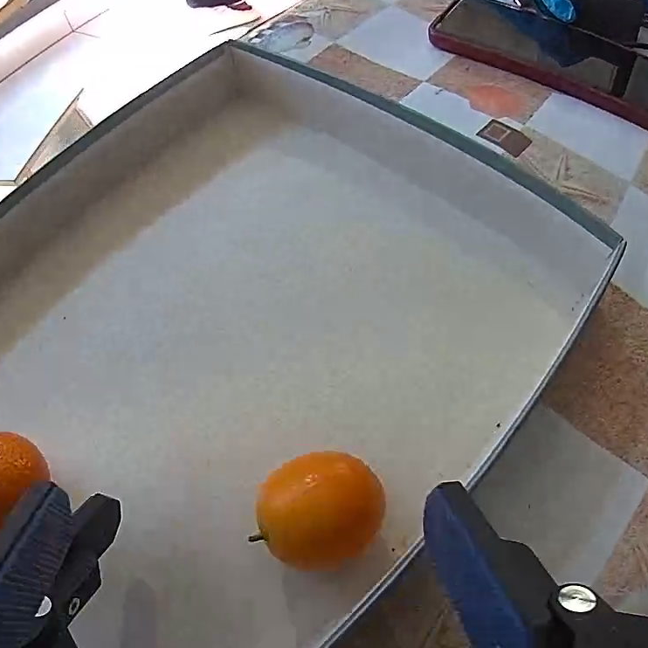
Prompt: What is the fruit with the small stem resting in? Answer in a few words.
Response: A shallow white box

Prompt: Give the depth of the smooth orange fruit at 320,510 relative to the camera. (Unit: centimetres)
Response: 13.3 cm

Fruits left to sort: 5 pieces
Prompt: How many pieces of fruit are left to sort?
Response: There are 5 pieces of fruit left to sort.

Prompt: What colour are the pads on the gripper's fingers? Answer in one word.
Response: Blue

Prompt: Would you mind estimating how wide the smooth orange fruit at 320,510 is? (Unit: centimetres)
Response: 3.6 cm

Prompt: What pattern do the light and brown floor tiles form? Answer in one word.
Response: Checkered

